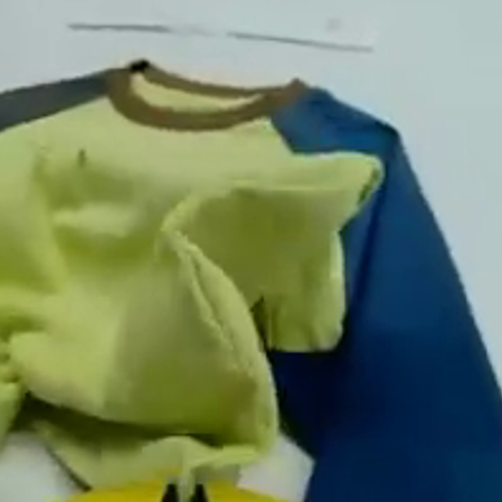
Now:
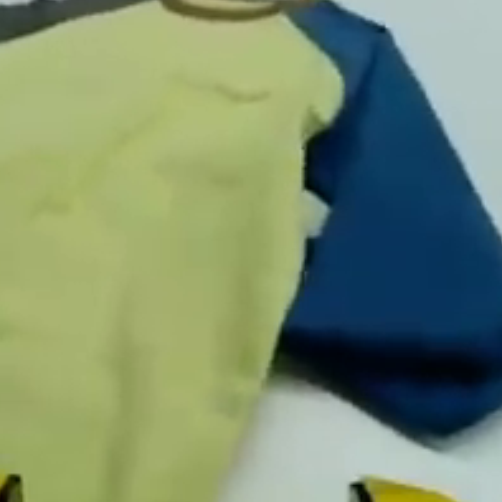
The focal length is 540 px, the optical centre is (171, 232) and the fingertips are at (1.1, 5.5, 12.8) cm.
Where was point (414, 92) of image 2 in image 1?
[419, 211]
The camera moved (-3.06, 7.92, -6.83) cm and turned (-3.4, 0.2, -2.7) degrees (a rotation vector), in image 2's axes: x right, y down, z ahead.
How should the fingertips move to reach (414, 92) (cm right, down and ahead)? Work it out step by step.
Match in image 1: (419, 211)
Lens distortion: too large to triangulate
Estimated depth ≈ 28.4 cm
Right of the camera ≈ 14.2 cm
Down from the camera ≈ -8.1 cm
From the fingertips = (right, down, depth) − fingertips = (14.2, -8.1, 28.4) − (1.1, 5.5, 12.8) = (13.1, -13.6, 15.6) cm
Would closing now pinch that exact spot? no
